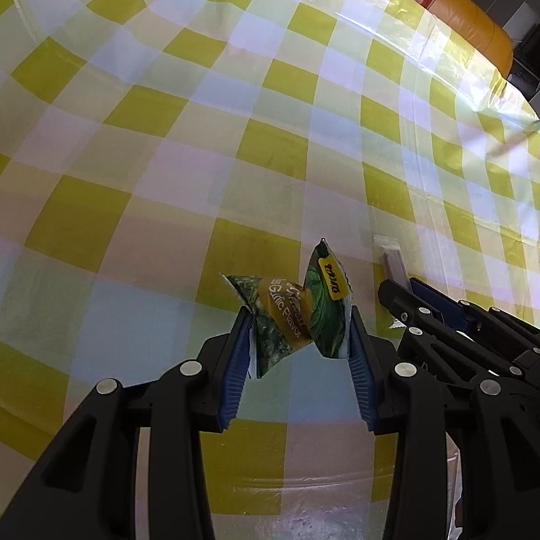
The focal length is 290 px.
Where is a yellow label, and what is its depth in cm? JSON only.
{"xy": [333, 273], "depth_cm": 11.3}
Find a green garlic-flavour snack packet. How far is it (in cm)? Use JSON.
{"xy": [294, 316], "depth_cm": 11.3}
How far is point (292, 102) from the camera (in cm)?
26.4
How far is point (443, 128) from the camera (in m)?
0.354
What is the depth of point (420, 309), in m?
0.144
